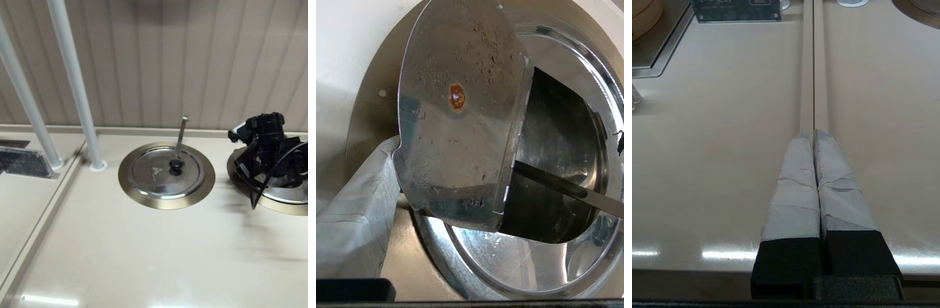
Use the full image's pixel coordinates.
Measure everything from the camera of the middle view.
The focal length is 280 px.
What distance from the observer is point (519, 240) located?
7.98 inches

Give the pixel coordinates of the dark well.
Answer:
(551, 210)

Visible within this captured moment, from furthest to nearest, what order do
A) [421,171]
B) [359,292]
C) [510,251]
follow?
[510,251] > [421,171] > [359,292]

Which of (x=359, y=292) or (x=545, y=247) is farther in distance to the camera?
(x=545, y=247)

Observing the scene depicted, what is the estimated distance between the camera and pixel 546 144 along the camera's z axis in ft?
0.723

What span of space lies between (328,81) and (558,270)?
0.686ft

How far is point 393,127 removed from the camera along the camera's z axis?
0.548 feet

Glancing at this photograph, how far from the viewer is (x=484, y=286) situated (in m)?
0.183

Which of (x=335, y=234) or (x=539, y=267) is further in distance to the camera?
(x=539, y=267)

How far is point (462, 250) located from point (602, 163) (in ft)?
0.504

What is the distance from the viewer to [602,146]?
0.812ft

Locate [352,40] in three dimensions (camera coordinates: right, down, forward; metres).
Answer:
(-0.066, -0.064, 0.162)

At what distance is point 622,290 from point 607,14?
0.908ft

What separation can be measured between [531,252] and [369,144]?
0.454 ft

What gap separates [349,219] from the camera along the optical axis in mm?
78

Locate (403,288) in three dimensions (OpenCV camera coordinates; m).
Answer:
(-0.037, 0.077, 0.161)

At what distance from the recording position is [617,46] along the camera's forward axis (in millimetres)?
275

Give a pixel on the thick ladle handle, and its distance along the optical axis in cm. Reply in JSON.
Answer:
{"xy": [590, 198], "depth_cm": 21.9}

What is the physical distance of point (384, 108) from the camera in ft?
0.544
